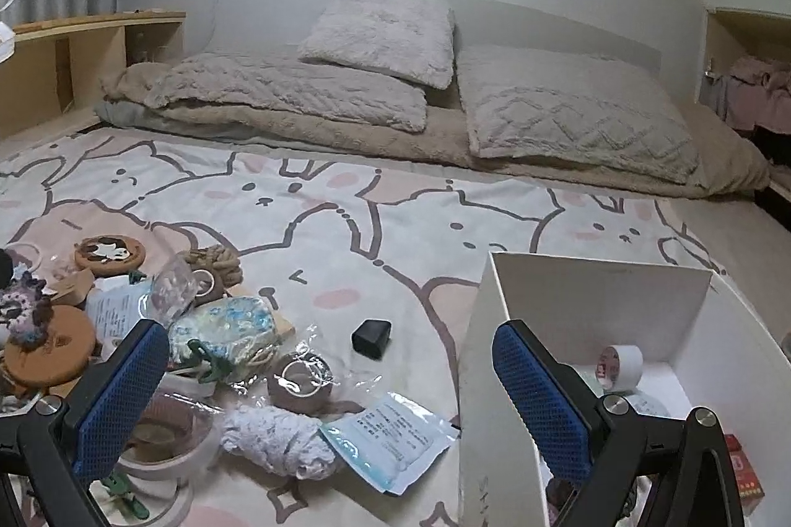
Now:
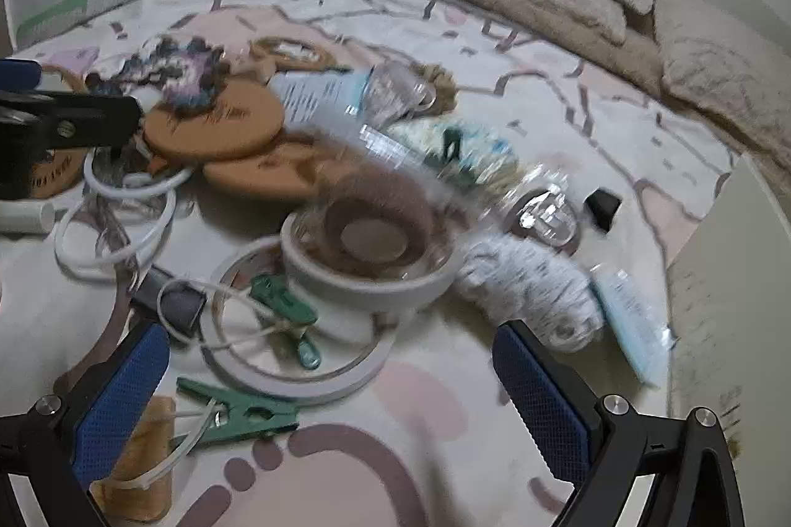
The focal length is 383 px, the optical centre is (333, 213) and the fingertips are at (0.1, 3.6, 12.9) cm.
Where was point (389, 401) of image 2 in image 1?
out of view
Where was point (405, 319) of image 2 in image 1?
[199, 476]
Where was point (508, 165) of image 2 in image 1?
[263, 339]
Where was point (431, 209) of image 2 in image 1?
[185, 408]
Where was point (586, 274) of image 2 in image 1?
[315, 423]
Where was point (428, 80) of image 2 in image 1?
[208, 265]
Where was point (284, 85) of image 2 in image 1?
[96, 300]
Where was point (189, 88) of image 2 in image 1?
[27, 325]
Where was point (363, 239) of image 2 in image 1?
[149, 433]
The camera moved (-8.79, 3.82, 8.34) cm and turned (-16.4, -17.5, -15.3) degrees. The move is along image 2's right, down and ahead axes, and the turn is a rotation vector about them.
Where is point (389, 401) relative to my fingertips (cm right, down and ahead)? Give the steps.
Match in image 1: out of view, so can't triangulate
Depth ≈ 14.6 cm
Right of the camera ≈ 2.4 cm
Down from the camera ≈ 7.9 cm
Offset = (right, down, depth) − fingertips = (2.4, 7.9, 14.6) − (0.1, 3.6, 12.9) = (2.3, 4.3, 1.7) cm
Between the fingers? no
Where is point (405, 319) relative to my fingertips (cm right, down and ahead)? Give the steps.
Match in image 1: (199, 476)
Lens distortion: too large to triangulate
Depth ≈ 17.6 cm
Right of the camera ≈ 3.4 cm
Down from the camera ≈ 5.1 cm
Offset = (right, down, depth) − fingertips = (3.4, 5.1, 17.6) − (0.1, 3.6, 12.9) = (3.3, 1.5, 4.7) cm
Between the fingers? no
